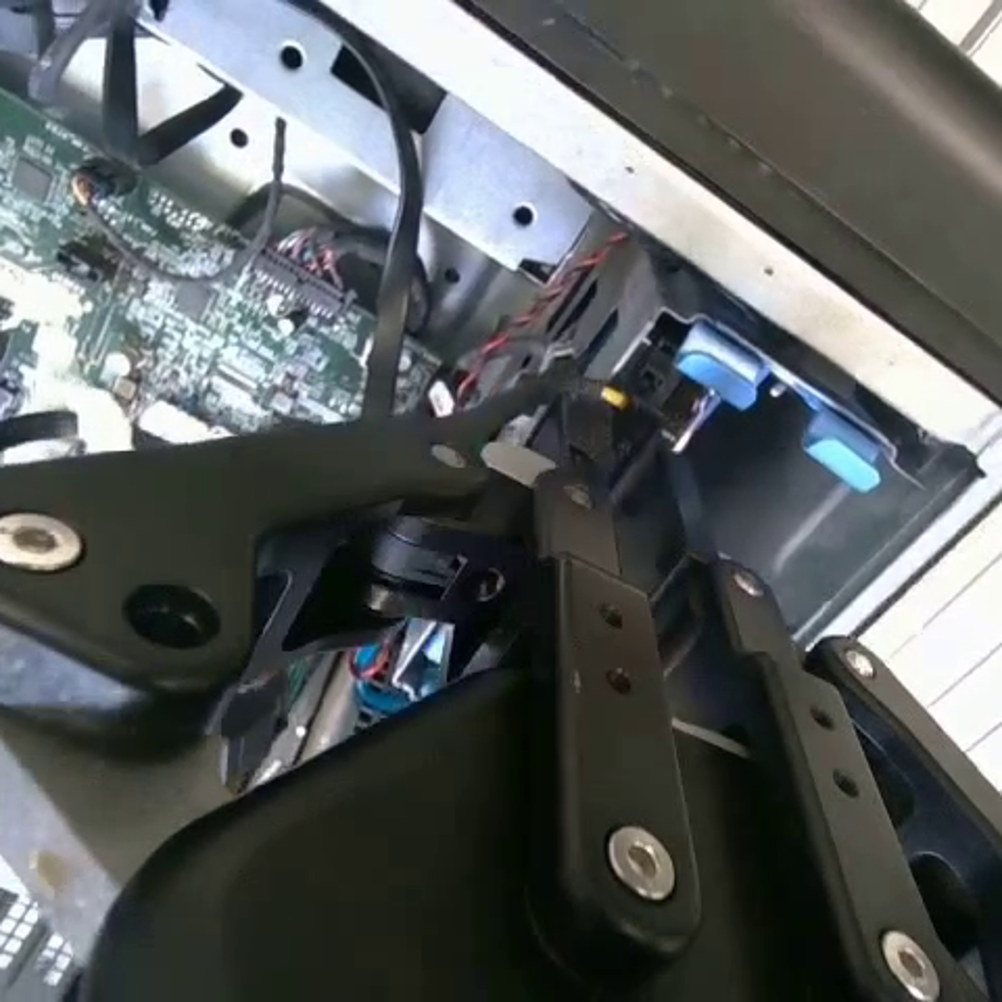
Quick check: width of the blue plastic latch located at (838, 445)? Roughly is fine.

10 mm

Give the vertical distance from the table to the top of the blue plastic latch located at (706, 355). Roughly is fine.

156 mm

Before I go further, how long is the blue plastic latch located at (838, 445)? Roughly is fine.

17 mm

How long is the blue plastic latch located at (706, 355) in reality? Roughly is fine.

16 mm

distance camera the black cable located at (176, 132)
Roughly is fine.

229 mm

